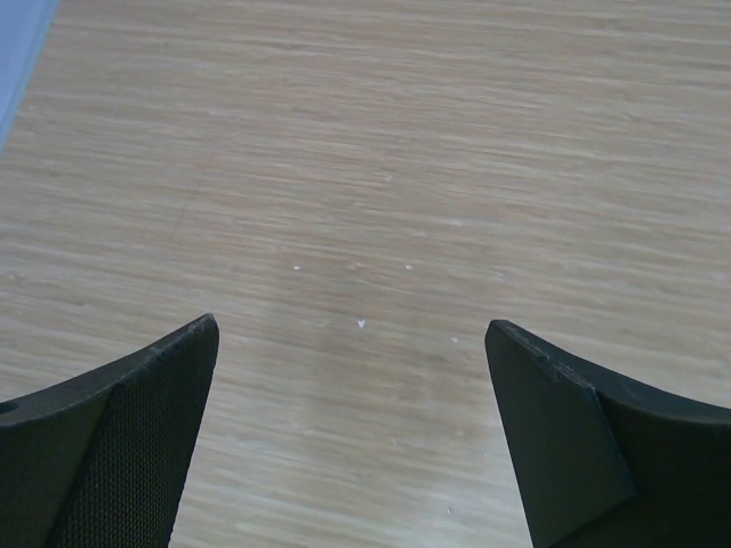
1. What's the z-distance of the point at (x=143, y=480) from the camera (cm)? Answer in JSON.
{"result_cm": 9.7}
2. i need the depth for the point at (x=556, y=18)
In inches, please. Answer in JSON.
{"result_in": 14.2}
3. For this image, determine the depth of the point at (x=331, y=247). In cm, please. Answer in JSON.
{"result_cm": 33.3}
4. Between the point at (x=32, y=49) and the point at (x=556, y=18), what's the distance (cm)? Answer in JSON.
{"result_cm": 46.2}
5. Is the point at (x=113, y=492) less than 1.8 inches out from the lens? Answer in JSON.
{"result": false}
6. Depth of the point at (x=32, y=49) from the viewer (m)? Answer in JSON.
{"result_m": 0.406}
